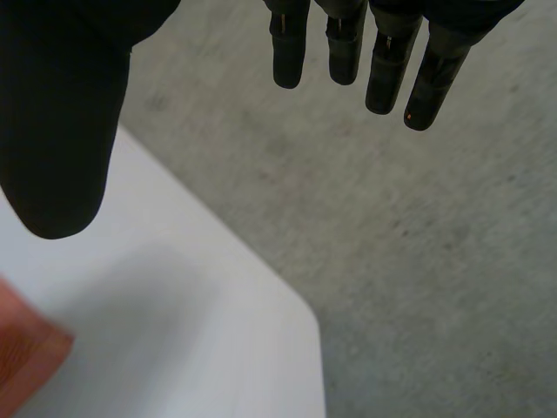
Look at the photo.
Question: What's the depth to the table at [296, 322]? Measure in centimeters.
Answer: Relative to the camera, the table at [296, 322] sits at a depth of 51.4 centimeters.

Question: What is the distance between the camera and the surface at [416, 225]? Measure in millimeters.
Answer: In camera coordinates, the surface at [416, 225] has a depth of 562 millimeters.

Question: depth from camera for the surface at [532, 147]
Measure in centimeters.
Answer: The range from the camera to the surface at [532, 147] is 51.7 centimeters.

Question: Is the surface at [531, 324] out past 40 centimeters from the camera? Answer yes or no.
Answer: yes

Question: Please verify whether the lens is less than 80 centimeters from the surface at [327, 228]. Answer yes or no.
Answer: yes

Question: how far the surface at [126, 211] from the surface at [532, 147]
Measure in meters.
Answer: The estimated distance from the surface at [532, 147] to the surface at [126, 211] is 0.584 meters.

